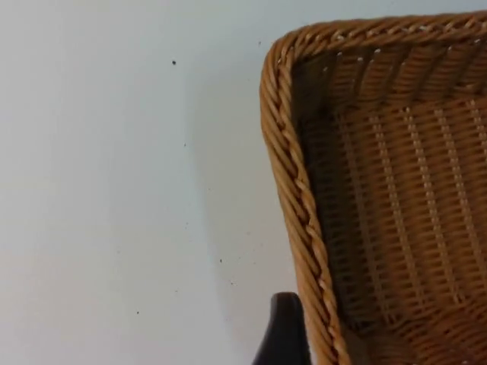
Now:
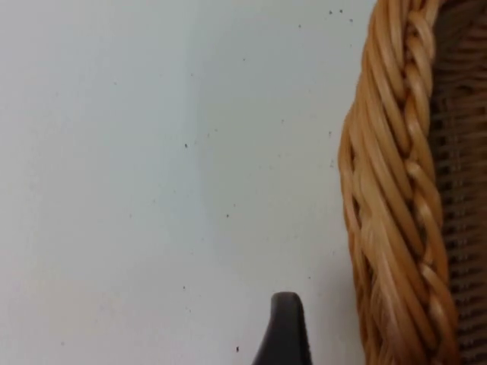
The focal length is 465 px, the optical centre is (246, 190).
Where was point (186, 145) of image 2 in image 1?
[188, 140]
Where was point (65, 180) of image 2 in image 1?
[121, 160]
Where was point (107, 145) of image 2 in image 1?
[144, 141]
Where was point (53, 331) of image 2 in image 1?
[116, 243]
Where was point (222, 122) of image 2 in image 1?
[209, 127]
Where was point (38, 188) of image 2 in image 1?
[107, 164]
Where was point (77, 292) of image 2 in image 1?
[129, 221]
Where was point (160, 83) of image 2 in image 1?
[173, 106]
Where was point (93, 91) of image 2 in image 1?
[136, 112]
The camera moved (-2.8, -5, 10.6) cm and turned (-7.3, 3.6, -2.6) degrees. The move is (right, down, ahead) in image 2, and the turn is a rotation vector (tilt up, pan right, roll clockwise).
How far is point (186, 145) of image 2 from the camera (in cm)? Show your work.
In image 1: (188, 140)
Lens distortion: small
With the camera's turn undone = (188, 140) rotated by (7.3, -3.6, 2.6) degrees = (160, 75)
Disparity in y = 75 − 145 = -70 px
Pixels from centre = 75 − 190 = -115 px
Depth = (focal length × move down − pixels from centre × move ahead) ÷ disparity = (465 × (-5) − (-115) × 10.6) ÷ (-70) = (-2325 − (-1219)) ÷ (-70) = -1106 ÷ (-70) = 15.8 cm
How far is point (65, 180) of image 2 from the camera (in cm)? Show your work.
In image 1: (121, 160)
Lens distortion: small
With the camera's turn undone = (121, 160) rotated by (7.3, -3.6, 2.6) degrees = (89, 92)
Disparity in y = 92 − 180 = -88 px
Pixels from centre = 92 − 190 = -98 px
Depth = (focal length × move down − pixels from centre × move ahead) ÷ disparity = (465 × (-5) − (-98) × 10.6) ÷ (-88) = (-2325 − (-1038.8)) ÷ (-88) = -1286.2 ÷ (-88) = 14.6 cm
